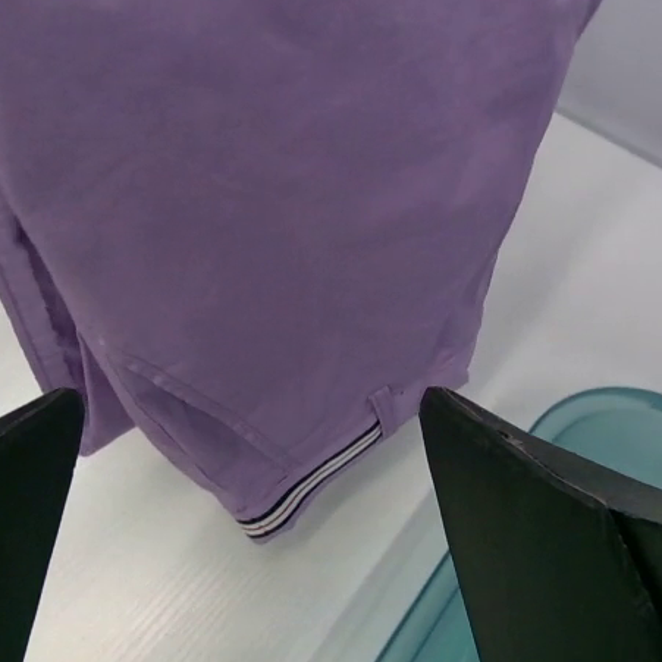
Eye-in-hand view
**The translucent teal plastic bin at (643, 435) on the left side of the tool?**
No.

